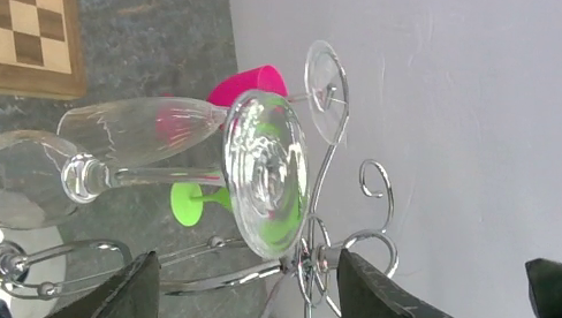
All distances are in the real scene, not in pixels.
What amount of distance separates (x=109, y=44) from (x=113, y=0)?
5.9 cm

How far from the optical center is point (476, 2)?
780 millimetres

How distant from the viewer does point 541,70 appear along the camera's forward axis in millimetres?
748

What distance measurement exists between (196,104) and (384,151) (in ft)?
1.859

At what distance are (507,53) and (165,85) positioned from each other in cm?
50.3

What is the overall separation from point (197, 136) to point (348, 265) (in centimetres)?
22.0

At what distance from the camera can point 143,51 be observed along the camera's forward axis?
0.673 meters

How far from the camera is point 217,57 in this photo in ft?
2.774

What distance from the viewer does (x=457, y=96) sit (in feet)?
2.617

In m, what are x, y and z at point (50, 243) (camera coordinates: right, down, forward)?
(-0.239, 0.087, 0.496)

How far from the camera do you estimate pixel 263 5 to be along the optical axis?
3.039 feet

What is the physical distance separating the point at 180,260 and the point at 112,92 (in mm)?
244

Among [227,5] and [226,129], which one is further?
[227,5]

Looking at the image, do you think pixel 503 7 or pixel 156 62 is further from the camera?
pixel 503 7

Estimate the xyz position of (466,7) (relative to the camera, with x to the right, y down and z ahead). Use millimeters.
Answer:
(279, -227, 786)

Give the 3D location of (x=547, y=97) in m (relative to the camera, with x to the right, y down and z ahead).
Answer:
(0.384, -0.087, 0.746)

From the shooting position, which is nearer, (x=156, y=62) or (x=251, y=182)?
(x=251, y=182)

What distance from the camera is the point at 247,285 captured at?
0.836 meters

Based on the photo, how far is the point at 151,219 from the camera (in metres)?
0.642

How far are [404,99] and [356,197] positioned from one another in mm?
183

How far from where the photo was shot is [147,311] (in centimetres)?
12.4

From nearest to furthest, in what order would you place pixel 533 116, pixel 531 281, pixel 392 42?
1. pixel 531 281
2. pixel 533 116
3. pixel 392 42

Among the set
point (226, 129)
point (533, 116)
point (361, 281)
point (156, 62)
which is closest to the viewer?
point (361, 281)
